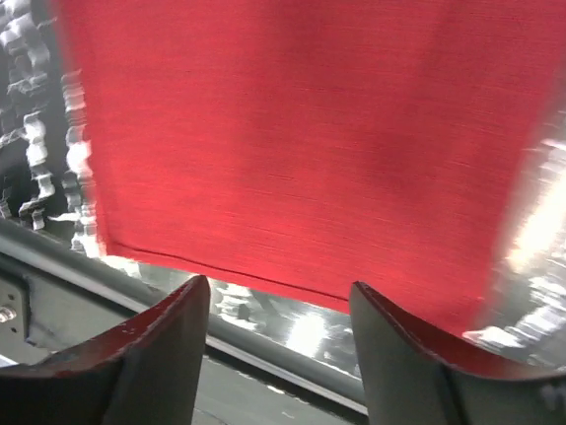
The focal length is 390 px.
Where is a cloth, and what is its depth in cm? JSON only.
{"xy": [292, 148], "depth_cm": 20.4}
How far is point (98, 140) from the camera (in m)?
0.240
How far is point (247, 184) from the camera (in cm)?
22.2
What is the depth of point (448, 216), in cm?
20.2
